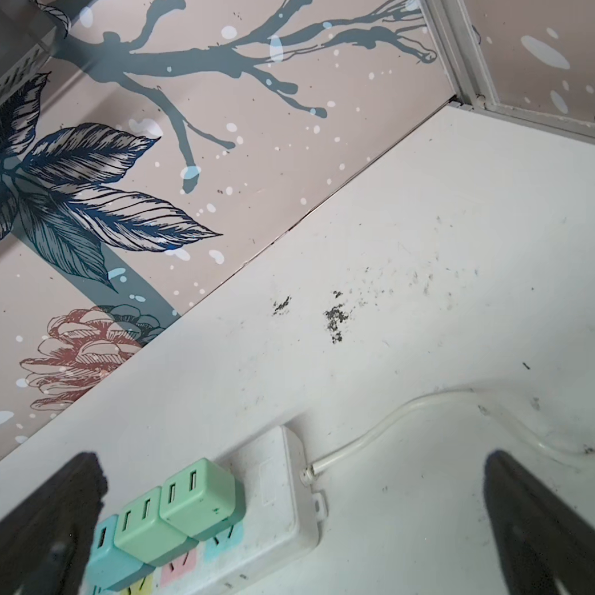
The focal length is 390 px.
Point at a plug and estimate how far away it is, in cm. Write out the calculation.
Pixel: (147, 537)
Edges: (129, 503), (167, 561)
Apparent size = √((167 - 129)² + (561 - 503)²) = 69 px
Real size ≈ 4.6 cm
Depth = focal length × real size / apparent size = 390 × 4.6 / 69 = 26.0 cm
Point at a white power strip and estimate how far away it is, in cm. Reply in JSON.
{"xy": [276, 533], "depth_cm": 25.0}
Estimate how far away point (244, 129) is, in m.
0.56
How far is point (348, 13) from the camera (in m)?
0.52
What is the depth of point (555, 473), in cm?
21.3
